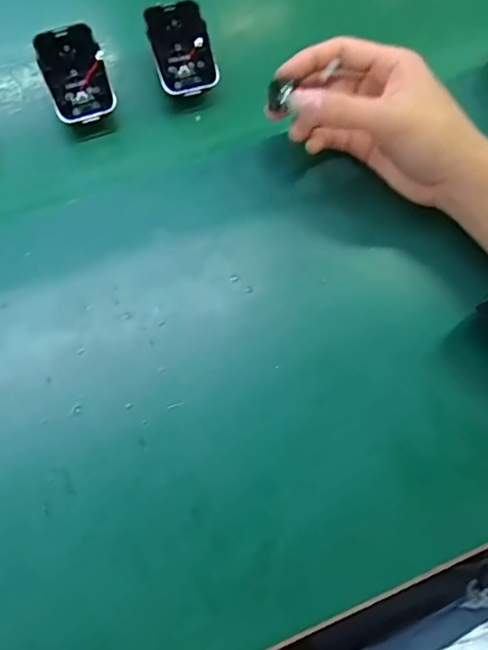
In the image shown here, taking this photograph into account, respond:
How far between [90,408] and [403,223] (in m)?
0.244

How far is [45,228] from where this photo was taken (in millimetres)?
370

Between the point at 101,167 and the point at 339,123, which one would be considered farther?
the point at 101,167

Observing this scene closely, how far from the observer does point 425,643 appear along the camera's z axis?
427 millimetres

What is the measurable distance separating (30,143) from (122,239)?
0.360ft

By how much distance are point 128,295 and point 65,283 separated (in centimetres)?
4.3

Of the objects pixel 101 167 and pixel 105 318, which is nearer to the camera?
pixel 105 318

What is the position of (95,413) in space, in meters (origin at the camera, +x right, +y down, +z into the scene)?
(-0.091, 0.053, 0.337)

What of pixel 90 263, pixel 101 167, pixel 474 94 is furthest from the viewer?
pixel 474 94

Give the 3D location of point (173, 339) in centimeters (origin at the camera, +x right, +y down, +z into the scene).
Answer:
(-4.5, 0.9, 35.4)

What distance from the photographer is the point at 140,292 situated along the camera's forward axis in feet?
1.179

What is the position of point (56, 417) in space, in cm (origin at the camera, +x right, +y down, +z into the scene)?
(-11.4, 5.6, 33.3)

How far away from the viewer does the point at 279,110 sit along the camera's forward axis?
35.5cm

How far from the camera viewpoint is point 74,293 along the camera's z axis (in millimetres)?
355

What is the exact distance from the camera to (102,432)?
0.335m

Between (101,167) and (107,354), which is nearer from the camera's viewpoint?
(107,354)

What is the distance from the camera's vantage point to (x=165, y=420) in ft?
1.121

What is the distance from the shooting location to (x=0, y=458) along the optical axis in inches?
12.79

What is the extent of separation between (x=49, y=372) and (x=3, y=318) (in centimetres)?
4.7

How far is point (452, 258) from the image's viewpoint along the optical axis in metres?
0.385

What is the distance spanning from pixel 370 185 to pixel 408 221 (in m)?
0.038

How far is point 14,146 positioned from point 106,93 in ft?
0.262

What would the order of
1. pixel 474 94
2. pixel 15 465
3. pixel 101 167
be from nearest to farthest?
pixel 15 465 → pixel 101 167 → pixel 474 94
